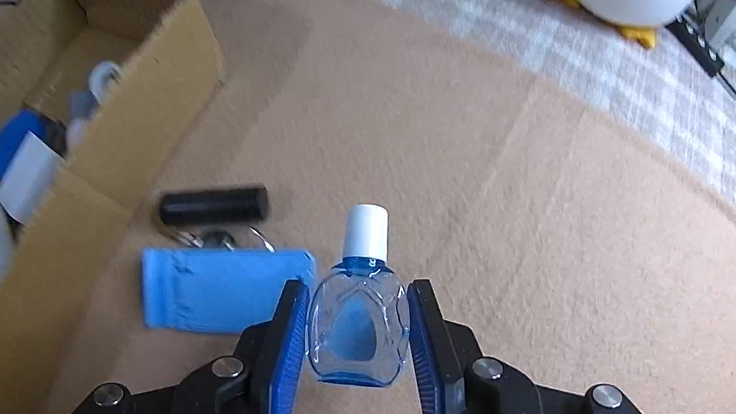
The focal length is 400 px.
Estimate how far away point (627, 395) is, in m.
0.14
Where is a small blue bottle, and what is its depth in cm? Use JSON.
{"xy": [359, 307], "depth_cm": 11.0}
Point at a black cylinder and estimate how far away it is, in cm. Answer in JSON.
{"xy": [218, 204], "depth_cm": 17.2}
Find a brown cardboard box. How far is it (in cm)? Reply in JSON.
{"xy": [52, 283], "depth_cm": 13.8}
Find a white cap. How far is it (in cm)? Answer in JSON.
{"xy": [367, 222], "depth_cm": 12.1}
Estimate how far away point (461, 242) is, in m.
0.17
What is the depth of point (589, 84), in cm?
20.8
